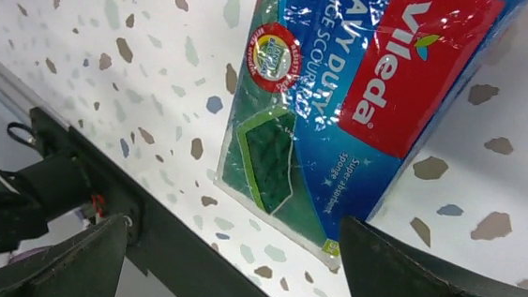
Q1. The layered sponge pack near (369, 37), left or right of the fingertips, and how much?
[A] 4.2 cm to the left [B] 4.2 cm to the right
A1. [B]

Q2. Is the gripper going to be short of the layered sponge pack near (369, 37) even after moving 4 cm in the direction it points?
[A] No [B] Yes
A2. [A]

